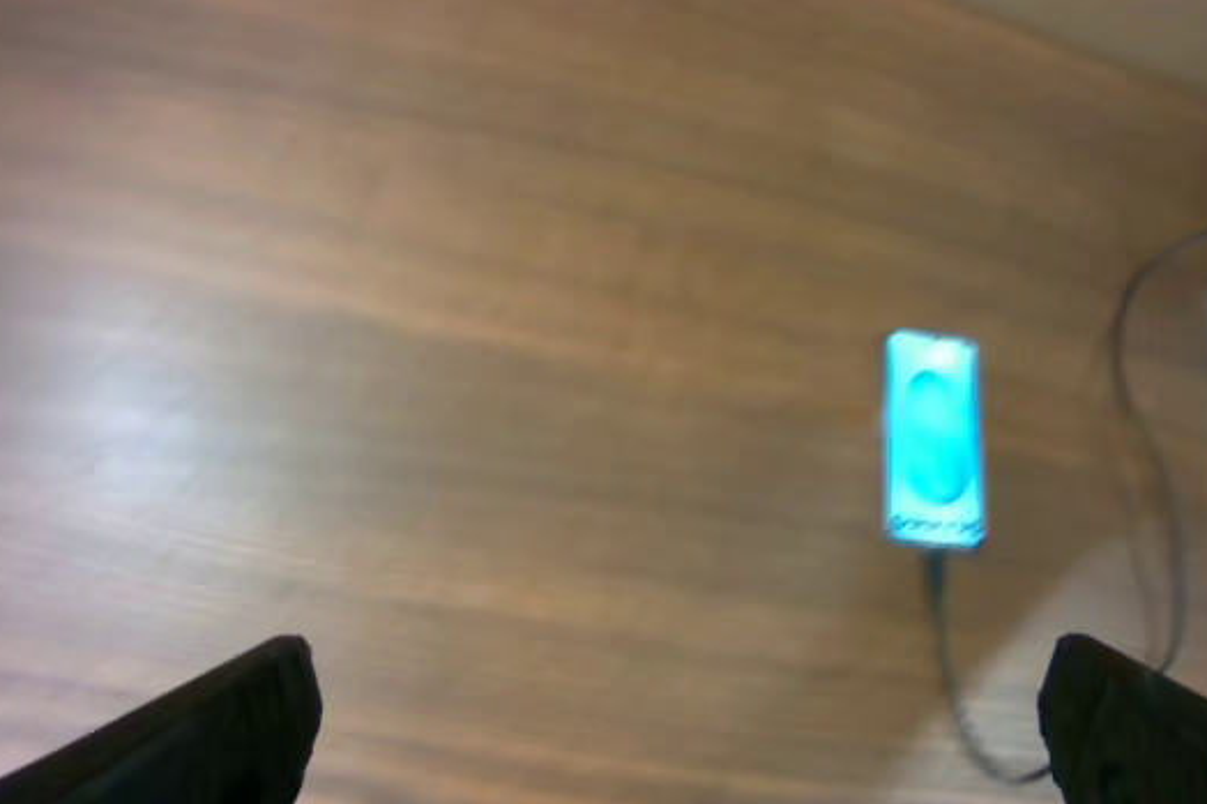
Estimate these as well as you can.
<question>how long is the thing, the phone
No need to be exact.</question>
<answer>0.15 m</answer>
